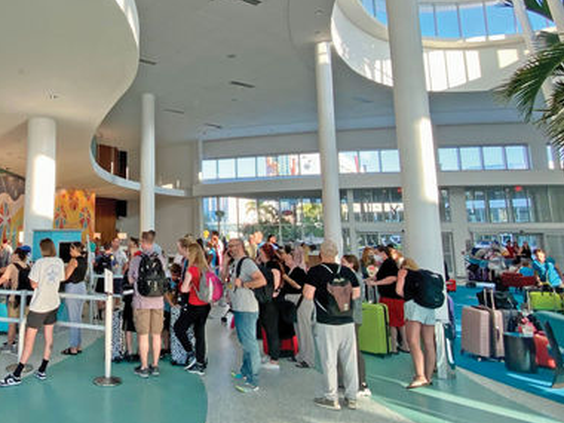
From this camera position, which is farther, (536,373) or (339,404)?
(536,373)

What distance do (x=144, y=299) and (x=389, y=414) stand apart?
277 cm

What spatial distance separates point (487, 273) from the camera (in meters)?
14.9

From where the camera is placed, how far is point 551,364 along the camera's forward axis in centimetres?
519

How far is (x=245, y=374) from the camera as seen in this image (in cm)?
416

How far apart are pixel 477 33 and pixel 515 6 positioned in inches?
363

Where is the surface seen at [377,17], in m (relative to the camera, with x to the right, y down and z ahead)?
(3.48, -7.40, 15.10)

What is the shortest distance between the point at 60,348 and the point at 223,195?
51.1 feet

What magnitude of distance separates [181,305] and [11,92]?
18.6ft

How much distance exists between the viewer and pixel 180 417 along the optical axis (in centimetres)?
313

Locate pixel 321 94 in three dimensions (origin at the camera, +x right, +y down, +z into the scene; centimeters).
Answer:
(103, -340, 1118)

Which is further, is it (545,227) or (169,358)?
(545,227)

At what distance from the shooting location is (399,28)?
6029 millimetres

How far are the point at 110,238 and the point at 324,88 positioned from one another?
50.7ft

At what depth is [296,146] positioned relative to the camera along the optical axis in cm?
2081

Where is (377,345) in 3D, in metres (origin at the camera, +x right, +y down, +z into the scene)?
(1.28, 1.87, 5.37)

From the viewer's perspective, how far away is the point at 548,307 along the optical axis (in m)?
8.38

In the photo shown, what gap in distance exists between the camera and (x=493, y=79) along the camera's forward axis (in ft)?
50.9

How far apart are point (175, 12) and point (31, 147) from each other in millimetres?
4943

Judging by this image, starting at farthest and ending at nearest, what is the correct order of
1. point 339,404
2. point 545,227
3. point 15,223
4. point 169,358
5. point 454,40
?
point 545,227, point 454,40, point 15,223, point 169,358, point 339,404

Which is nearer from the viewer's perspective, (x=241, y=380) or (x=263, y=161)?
(x=241, y=380)

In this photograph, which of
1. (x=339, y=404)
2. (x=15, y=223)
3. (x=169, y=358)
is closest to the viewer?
(x=339, y=404)

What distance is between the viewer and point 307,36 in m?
11.0
